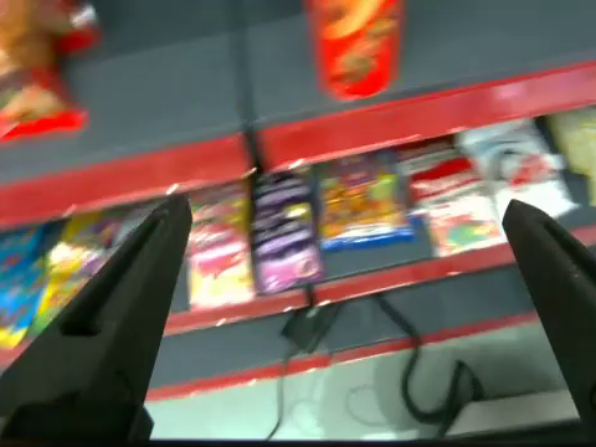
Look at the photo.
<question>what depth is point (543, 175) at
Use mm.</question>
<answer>713 millimetres</answer>
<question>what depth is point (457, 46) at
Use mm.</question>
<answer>367 millimetres</answer>
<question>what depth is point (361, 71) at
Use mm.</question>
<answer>332 millimetres</answer>
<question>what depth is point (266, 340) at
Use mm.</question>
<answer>1079 millimetres</answer>
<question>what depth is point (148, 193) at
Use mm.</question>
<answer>389 millimetres</answer>
